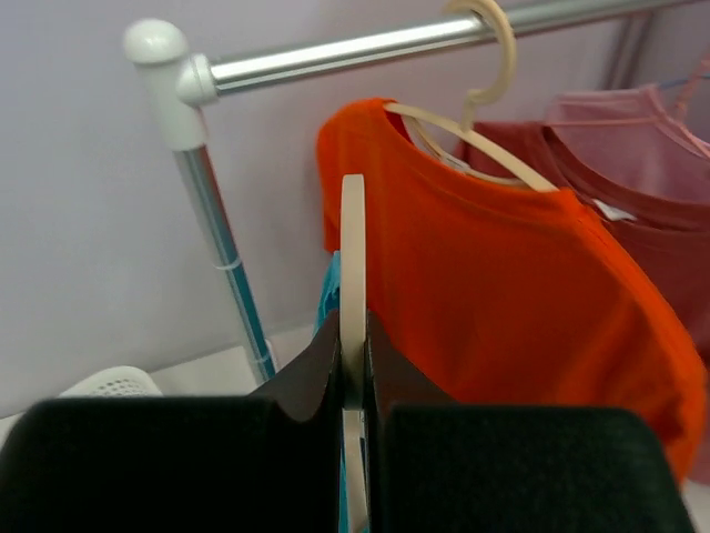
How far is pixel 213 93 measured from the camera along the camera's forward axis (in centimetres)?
23.4

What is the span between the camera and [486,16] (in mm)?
245

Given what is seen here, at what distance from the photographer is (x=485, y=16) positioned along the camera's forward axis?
0.246 m

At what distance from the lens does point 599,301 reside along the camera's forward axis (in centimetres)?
27.1

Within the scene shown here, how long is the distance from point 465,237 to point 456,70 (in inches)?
10.96

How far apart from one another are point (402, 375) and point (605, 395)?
0.907 ft

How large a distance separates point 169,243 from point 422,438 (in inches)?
23.29

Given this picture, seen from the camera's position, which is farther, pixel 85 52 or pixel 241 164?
pixel 241 164

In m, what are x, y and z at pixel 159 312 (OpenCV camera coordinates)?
(-0.299, 0.064, 0.643)

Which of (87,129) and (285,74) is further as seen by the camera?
(87,129)

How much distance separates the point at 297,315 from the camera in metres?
0.747

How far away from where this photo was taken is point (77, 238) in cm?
51.7

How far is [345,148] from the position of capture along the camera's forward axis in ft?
1.448

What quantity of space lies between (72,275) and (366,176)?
0.409 meters

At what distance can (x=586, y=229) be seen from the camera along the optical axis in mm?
261

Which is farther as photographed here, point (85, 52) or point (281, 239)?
point (281, 239)

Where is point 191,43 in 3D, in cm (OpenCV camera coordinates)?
(-16.3, -21.8, 41.5)

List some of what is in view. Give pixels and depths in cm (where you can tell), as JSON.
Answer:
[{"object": "hanger", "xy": [353, 222]}, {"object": "dark red shirt", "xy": [656, 234], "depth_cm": 39.1}]
